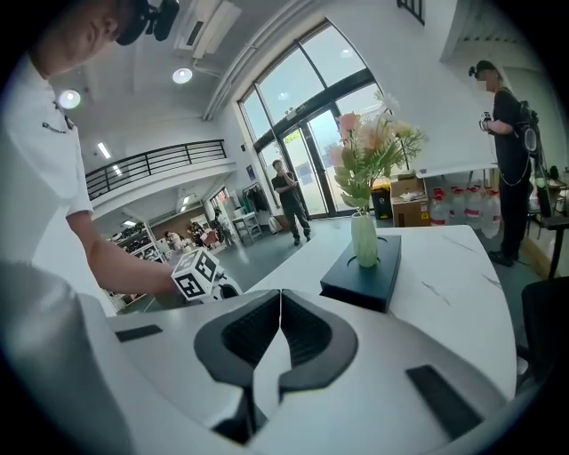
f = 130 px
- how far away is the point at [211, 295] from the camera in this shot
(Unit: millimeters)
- 255 millimeters.
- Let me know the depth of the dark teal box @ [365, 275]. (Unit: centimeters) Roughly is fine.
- 26 centimeters.
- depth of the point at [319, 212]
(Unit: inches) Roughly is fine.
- 136 inches.
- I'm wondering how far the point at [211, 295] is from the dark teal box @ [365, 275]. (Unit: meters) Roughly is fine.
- 0.34 meters.
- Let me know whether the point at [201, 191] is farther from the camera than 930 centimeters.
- Nope.
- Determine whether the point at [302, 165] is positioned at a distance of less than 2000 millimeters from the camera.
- Nope.
